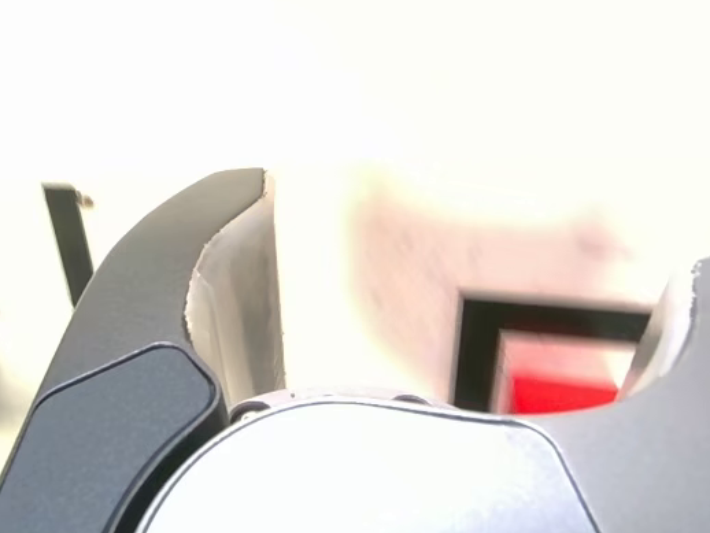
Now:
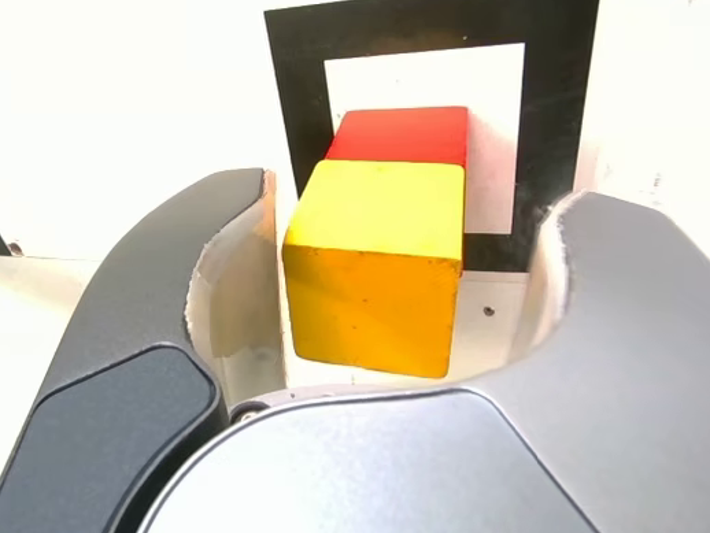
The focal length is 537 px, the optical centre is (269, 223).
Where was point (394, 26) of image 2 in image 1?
[564, 318]
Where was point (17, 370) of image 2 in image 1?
out of view
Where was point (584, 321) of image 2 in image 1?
on the gripper
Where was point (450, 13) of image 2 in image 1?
[612, 317]
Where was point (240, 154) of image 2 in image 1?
[401, 384]
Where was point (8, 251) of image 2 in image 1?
hidden
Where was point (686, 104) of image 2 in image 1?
out of view
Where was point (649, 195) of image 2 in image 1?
out of view
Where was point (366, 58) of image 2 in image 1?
[535, 335]
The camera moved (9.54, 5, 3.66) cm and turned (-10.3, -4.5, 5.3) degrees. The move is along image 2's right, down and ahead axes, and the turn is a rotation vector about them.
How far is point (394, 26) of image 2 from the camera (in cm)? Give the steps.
Match in image 1: (564, 318)
Lens distortion: small
With the camera's turn undone = (564, 318) rotated by (10.3, 4.5, -5.3) degrees = (621, 192)
Parallax in x = 621 - 394 = 227 px
Pixels from centre = 621 - 269 = 352 px
Depth = (focal length * move right - pixels from centre * move ahead) / parallax = (537 * 9.54 - 352 * 3.66) / 227 = (5122.98 - 1288.32) / 227 = 3834.66 / 227 = 16.9 cm
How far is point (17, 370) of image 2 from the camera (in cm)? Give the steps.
Match in image 1: out of view, so can't triangulate
Depth ≈ 36.6 cm
